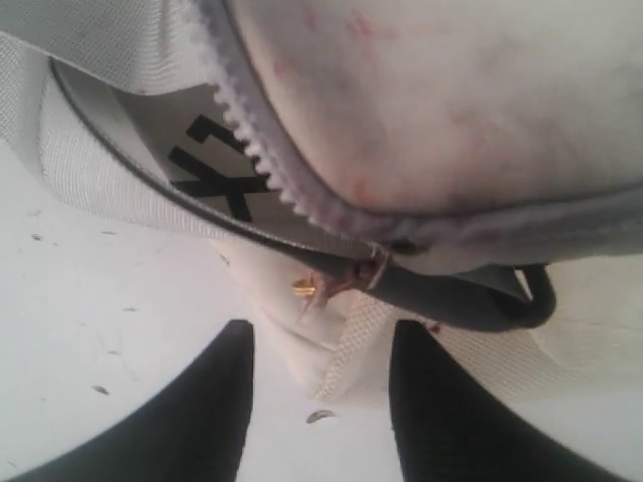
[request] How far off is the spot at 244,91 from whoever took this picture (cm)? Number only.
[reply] 8.2
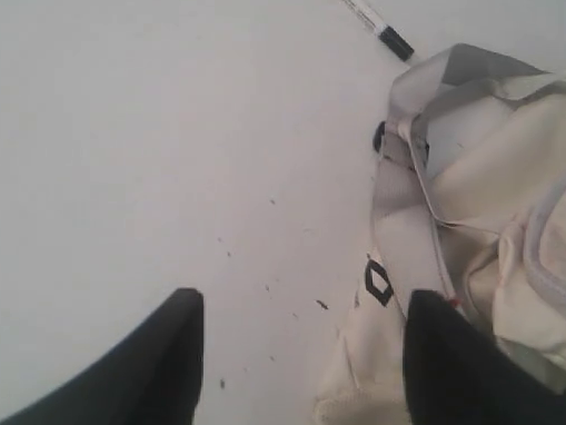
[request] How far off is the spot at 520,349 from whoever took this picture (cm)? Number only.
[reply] 24.9
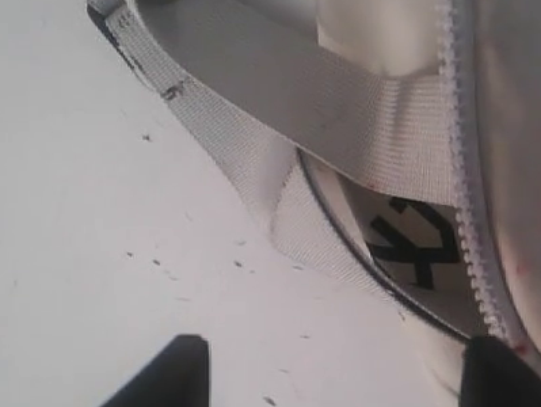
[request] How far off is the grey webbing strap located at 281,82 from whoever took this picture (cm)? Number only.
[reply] 22.8
